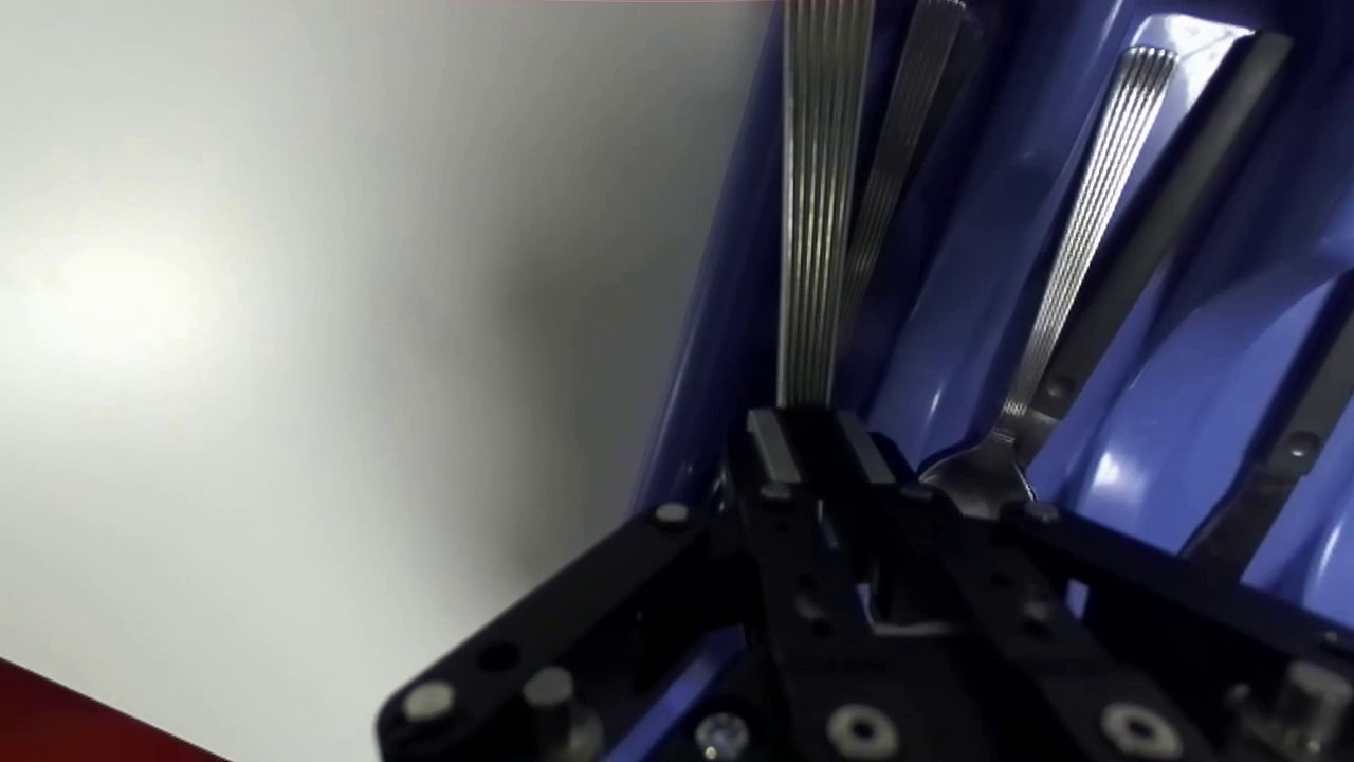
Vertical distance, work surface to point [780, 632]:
6.9 inches
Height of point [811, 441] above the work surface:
4.0 inches
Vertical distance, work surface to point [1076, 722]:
7.3 inches
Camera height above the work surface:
9.8 inches
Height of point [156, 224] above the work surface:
0.0 inches
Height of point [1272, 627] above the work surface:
6.0 inches
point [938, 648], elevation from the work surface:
6.6 inches
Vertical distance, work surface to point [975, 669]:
6.7 inches
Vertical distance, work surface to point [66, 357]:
0.0 inches
